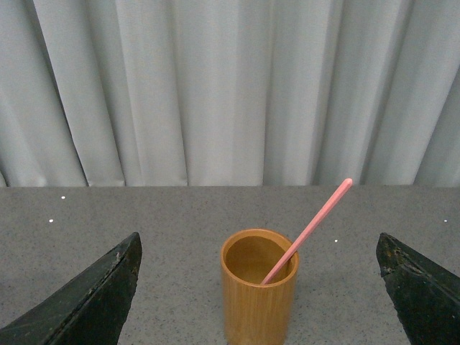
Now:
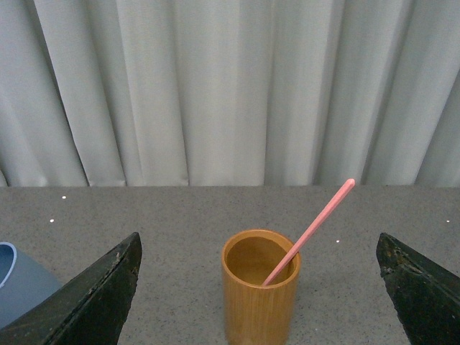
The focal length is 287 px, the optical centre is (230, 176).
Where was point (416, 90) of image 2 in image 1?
[414, 91]
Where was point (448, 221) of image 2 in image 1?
[445, 220]
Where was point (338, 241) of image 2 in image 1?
[336, 240]
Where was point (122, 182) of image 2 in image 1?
[121, 182]
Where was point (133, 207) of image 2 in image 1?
[132, 207]
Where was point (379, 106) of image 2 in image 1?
[377, 107]
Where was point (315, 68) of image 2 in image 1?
[313, 69]
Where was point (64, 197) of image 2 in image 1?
[63, 197]
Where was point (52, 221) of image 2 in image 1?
[51, 221]
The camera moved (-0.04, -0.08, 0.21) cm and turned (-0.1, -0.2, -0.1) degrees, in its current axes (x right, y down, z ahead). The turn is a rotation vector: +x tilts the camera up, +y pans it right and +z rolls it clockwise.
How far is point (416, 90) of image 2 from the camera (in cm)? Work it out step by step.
Match in image 1: (414, 91)
Lens distortion: small
With the camera's turn undone = (414, 91) rotated by (0.1, 0.2, 0.1) degrees = (416, 91)
Shift in y = 91 - 90 = 1 px, too small to triangulate
Depth ≈ 56.5 cm
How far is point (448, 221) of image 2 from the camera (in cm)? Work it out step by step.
Match in image 1: (445, 220)
Lens distortion: small
With the camera's turn undone = (445, 220) rotated by (0.1, 0.2, 0.1) degrees = (446, 220)
Shift in x = 446 - 448 = -2 px, too small to triangulate
Depth ≈ 54.2 cm
